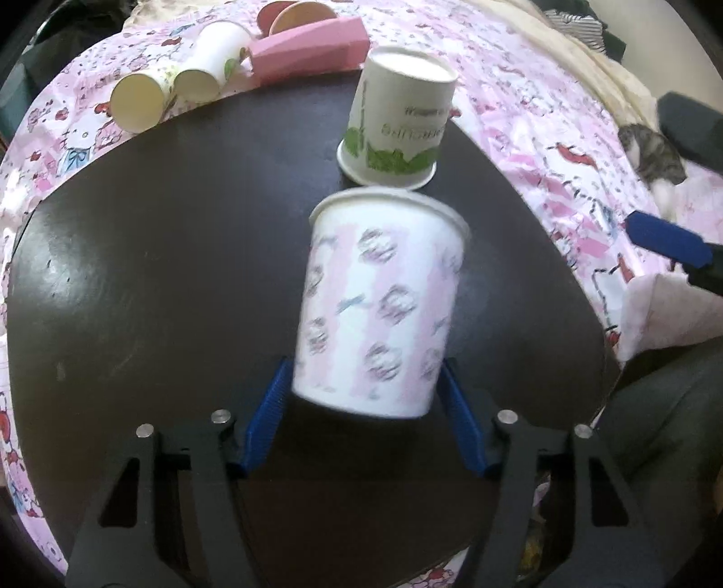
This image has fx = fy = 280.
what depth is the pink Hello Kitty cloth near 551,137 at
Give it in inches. 9.1 in from the camera.
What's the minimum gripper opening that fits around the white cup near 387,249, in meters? 0.051 m wide.
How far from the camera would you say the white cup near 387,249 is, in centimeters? Roughly 8.2 cm.
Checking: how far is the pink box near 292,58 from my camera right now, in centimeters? Its depth is about 19.8 cm.
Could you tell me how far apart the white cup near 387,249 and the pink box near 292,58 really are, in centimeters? Around 25.8 cm.
